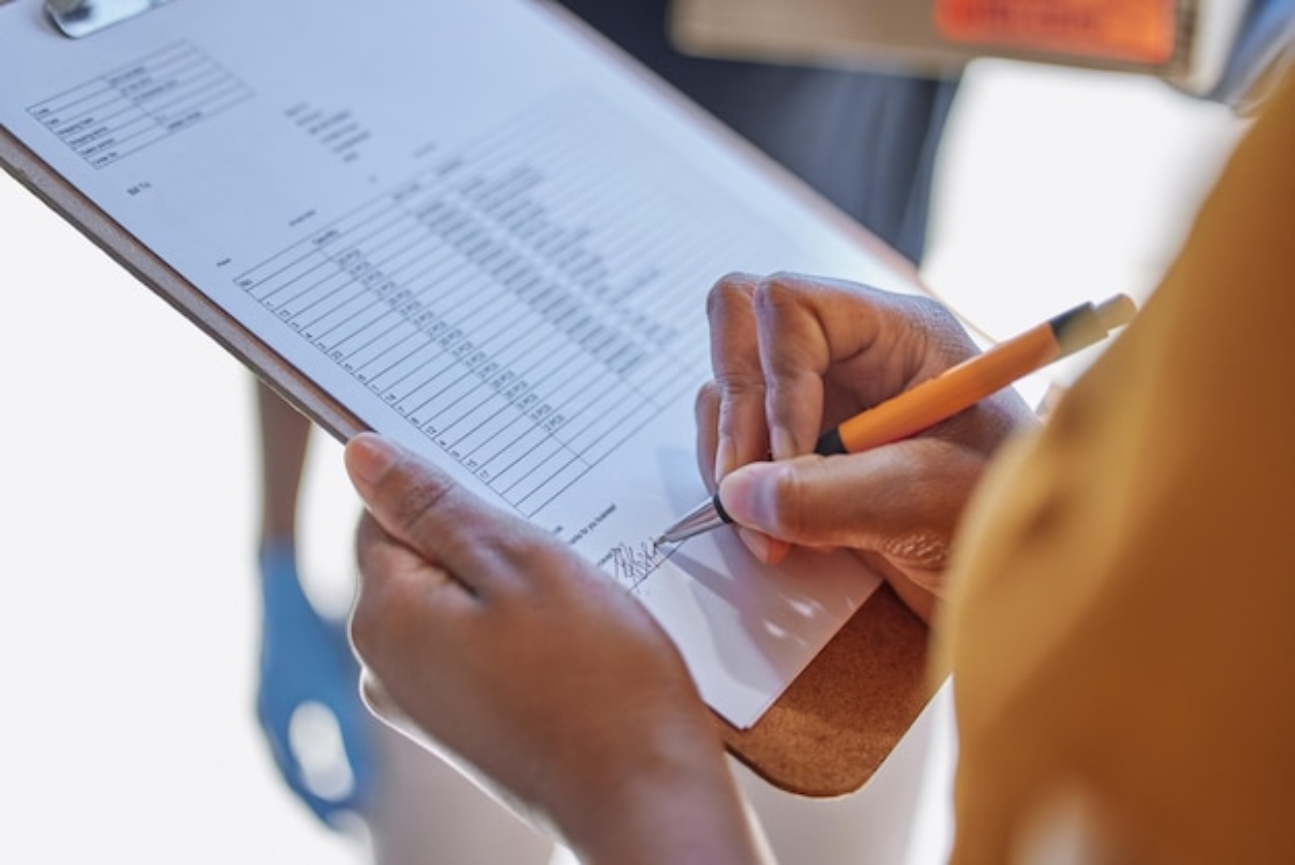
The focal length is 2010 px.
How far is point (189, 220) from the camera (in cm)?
53.4
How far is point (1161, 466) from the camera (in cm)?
36.2
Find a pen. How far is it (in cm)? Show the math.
Location: (942, 394)
Endpoints: (656, 539), (1132, 303)
Size in pixels = sqrt((1132 - 656)^2 + (539 - 303)^2) = 531 px
True size: about 13.3 cm
Depth = focal length * true size / size in pixels = 2010 * 13.3 / 531 = 50.3 cm
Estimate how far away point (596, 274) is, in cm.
58.0
